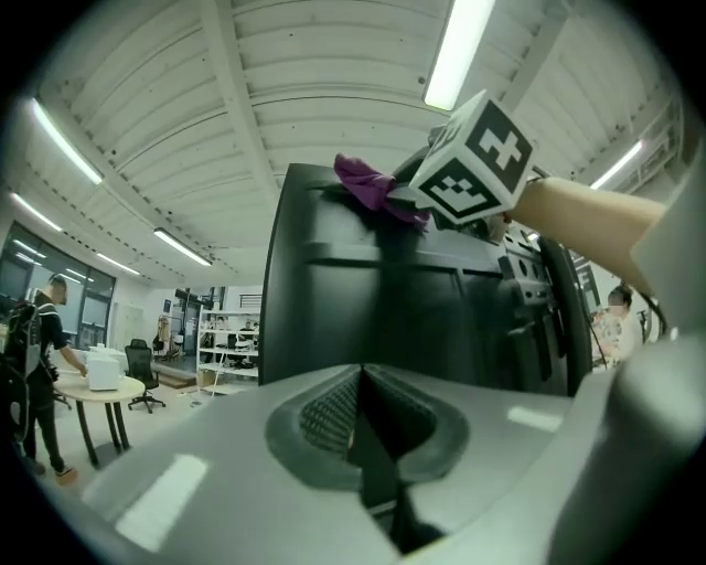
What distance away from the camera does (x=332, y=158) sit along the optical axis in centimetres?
136.2

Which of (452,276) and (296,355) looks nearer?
(296,355)

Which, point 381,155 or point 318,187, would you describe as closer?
point 318,187

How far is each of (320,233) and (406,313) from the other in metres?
0.155

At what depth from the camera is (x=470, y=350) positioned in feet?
0.693

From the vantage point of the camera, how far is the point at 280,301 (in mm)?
176

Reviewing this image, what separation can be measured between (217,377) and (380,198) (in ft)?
15.313

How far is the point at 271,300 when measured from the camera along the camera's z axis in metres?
0.176

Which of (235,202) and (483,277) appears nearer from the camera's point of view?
(483,277)

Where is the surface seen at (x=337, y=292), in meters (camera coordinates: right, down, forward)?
(-0.022, 0.014, 0.191)

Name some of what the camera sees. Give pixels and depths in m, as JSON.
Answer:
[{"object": "cloth", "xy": [370, 182], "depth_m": 0.233}]

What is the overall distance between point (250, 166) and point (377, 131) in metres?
1.111

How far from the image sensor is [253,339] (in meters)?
3.081

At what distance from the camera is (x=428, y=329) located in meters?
0.205

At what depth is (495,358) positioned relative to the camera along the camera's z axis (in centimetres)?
21.9

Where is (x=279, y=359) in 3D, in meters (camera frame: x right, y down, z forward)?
(-0.078, 0.081, 0.154)

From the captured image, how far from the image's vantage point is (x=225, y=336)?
3014mm

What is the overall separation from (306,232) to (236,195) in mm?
2139
